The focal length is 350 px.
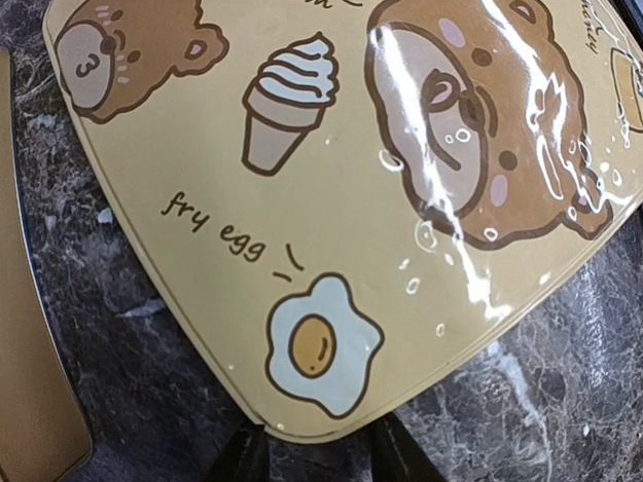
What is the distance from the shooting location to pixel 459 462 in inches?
3.72

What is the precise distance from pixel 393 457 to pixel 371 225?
0.180 ft

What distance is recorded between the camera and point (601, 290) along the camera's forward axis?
0.094 meters

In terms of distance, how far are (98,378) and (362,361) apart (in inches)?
3.40

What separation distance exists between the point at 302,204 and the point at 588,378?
0.116 meters

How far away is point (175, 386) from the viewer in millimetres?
95

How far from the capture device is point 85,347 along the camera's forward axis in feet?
0.311

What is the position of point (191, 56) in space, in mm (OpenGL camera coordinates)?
(-35, 51, -83)

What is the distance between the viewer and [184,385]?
0.311ft

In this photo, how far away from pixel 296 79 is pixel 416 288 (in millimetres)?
60

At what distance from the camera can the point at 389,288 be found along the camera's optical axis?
83mm

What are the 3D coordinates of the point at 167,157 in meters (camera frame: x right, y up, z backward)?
(-0.040, 0.022, -0.084)

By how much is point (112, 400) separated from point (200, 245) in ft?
0.216

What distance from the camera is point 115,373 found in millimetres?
95

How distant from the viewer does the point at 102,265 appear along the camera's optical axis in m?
0.095

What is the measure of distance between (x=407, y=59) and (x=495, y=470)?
0.436 feet

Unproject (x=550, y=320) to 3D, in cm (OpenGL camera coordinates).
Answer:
(7.3, -2.5, -9.4)

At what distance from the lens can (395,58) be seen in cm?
8.2
